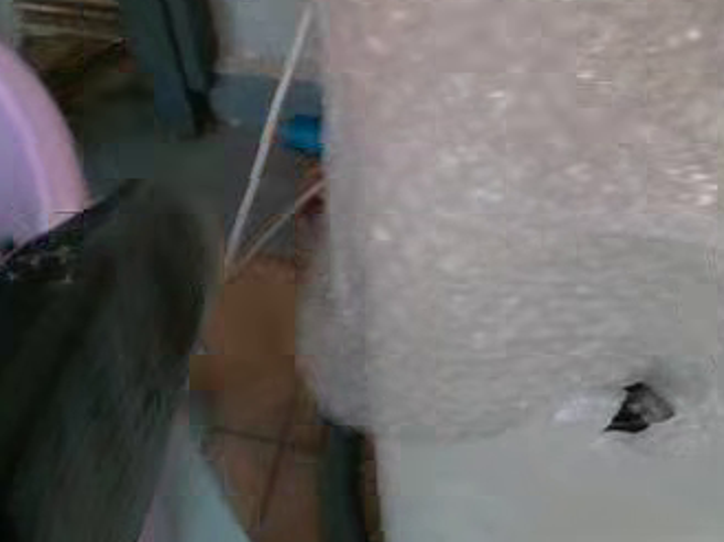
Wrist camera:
Of the surface at x=476, y=538 and the surface at x=535, y=18, which is a longer way from the camera? Answer in JSON.
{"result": "surface at x=476, y=538"}
Tell me how far into the scene the surface at x=718, y=36 sits, measured from the camera. Answer in centimetres. Answer in JSON.
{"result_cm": 17.3}
Work out how far the surface at x=652, y=382 is from the camera's viewpoint. Answer in centimetres. Answer in JSON.
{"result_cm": 26.6}
So how far away from us is the surface at x=328, y=510 in this picture (centimetres)? Answer in JSON.
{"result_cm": 81.0}
Estimate the distance between the camera and the surface at x=538, y=265. Answer in centimetres. Answer in JSON.
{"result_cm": 24.2}
